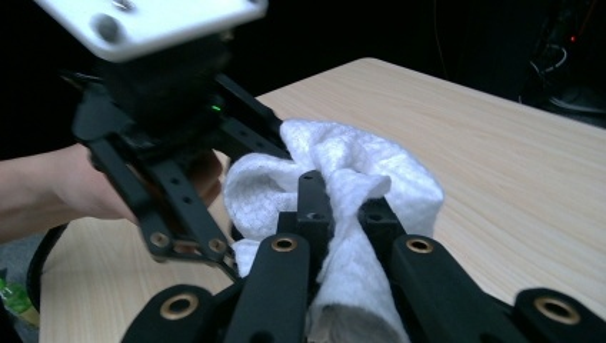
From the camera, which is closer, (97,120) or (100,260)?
(97,120)

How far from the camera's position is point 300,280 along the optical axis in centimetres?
5.7

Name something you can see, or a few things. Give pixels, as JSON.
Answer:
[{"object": "white wipe", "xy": [358, 172]}]

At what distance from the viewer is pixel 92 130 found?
13.0 centimetres

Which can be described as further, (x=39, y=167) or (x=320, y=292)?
(x=39, y=167)

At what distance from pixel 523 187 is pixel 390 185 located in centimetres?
29.0

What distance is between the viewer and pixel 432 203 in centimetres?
9.7

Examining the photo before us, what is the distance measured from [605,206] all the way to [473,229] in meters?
0.124

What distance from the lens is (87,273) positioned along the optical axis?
0.952ft

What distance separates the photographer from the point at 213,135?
15.6 centimetres

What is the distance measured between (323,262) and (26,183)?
21.2cm

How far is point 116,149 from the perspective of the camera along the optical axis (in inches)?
5.33

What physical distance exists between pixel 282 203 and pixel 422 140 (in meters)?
0.335

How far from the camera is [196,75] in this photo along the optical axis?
4.75 inches

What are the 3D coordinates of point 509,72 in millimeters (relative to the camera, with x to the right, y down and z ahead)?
(828, -397, 1234)

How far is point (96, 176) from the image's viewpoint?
0.546 feet

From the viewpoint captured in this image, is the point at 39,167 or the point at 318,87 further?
the point at 318,87

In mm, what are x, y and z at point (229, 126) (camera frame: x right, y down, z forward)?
(-37, -22, 156)
